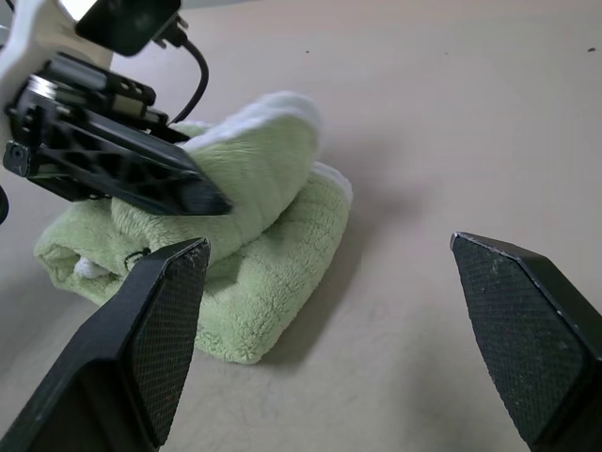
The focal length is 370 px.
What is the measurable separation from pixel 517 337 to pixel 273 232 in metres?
0.113

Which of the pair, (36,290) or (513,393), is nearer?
(513,393)

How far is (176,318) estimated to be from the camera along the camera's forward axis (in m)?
0.076

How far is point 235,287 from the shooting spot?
0.522ft

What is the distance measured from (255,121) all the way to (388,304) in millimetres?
92

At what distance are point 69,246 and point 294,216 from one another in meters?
0.103

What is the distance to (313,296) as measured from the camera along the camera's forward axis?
0.162 meters

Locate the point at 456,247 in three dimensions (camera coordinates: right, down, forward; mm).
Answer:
(42, 6, 99)

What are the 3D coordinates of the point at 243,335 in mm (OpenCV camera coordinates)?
(-21, 44, 148)

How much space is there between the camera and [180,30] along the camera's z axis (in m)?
0.184

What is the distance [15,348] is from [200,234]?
4.81 inches

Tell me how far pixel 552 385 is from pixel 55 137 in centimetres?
15.7

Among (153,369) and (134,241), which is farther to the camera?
(134,241)

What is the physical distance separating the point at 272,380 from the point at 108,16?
0.163 m

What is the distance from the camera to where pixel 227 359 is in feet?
0.480

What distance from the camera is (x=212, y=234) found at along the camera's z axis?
0.146m

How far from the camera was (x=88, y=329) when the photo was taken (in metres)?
0.060

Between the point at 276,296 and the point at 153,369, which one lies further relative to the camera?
the point at 276,296

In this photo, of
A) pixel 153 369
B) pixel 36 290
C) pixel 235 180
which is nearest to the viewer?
pixel 153 369

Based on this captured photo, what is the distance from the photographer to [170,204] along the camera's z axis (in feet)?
0.424

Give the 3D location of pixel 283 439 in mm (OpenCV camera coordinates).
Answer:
(-5, 74, 127)

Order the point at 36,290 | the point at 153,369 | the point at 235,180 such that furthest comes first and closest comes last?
1. the point at 36,290
2. the point at 235,180
3. the point at 153,369

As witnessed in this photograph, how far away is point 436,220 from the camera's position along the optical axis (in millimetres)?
178
